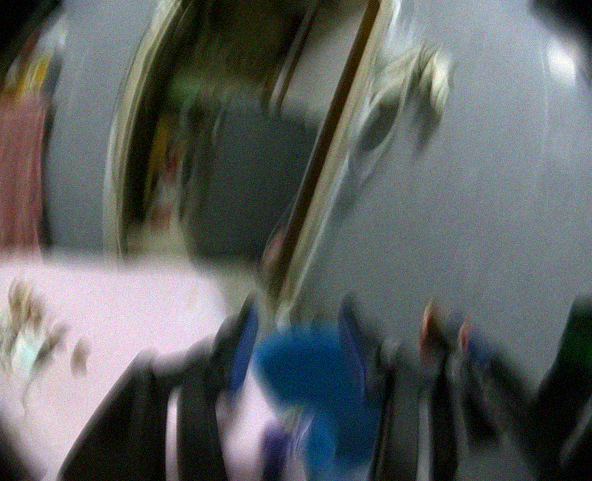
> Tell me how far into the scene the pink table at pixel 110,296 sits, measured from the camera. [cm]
19.8 centimeters.
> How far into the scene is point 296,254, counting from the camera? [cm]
93.7 centimeters.
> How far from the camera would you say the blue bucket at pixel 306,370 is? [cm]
41.6 centimeters.
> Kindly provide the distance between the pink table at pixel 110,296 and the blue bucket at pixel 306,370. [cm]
37.7 centimeters.
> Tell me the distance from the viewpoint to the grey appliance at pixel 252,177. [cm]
102.3 centimeters.
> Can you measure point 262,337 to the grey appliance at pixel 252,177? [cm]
71.7 centimeters.
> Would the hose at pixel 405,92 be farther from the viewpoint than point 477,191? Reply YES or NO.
YES.
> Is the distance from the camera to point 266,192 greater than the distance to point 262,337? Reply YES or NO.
YES.
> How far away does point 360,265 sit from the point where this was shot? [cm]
83.1 centimeters.
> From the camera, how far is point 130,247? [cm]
105.4 centimeters.
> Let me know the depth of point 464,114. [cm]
46.1 centimeters.
